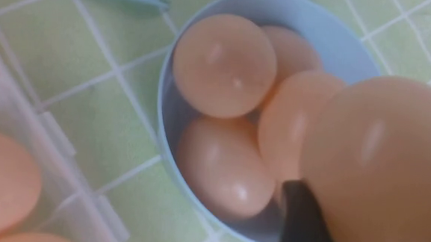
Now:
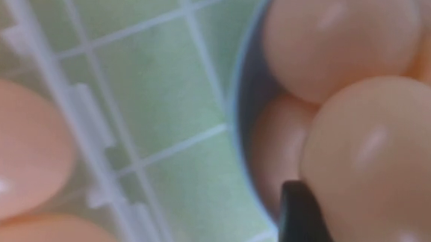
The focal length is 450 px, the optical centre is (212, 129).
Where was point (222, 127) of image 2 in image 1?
[158, 157]
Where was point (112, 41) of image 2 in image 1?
[60, 99]
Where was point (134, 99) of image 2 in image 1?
[84, 143]
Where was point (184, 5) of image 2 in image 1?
[115, 67]
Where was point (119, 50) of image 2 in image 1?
[66, 106]
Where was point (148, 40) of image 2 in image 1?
[89, 96]
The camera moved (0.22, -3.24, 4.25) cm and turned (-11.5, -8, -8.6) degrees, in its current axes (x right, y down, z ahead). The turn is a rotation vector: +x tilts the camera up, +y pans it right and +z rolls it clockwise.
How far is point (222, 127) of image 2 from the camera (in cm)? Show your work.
Match in image 1: (158, 157)
Lens distortion: small
Without the rotation = (158, 157) rotated by (11.5, 8, 8.6) degrees = (224, 63)
Disparity in y = 63 − 127 = -64 px
Pixels from centre = 63 − 129 = -66 px
Depth = (focal length × move down − pixels from centre × move ahead) ÷ disparity = (450 × (-3.24) − (-66) × 4.25) ÷ (-64) = (-1458 − (-280.5)) ÷ (-64) = -1177.5 ÷ (-64) = 18.4 cm
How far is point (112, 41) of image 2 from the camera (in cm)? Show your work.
Match in image 1: (60, 99)
Lens distortion: small
Without the rotation = (60, 99) rotated by (11.5, 8, 8.6) degrees = (136, -9)
Disparity in y = -9 − 41 = -50 px
Pixels from centre = -9 − 129 = -138 px
Depth = (focal length × move down − pixels from centre × move ahead) ÷ disparity = (450 × (-3.24) − (-138) × 4.25) ÷ (-50) = (-1458 − (-586.5)) ÷ (-50) = -871.5 ÷ (-50) = 17.4 cm
